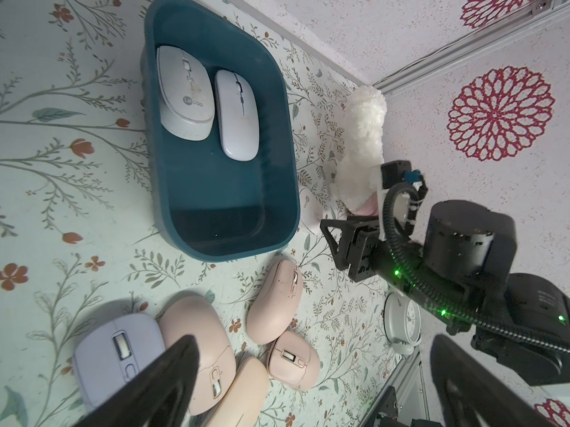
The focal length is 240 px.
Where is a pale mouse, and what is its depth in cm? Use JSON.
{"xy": [274, 307], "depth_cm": 30.5}
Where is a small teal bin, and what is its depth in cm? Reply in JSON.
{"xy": [226, 203], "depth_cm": 30.3}
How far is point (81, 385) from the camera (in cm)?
18.0
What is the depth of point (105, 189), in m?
0.218
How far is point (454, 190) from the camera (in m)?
0.653
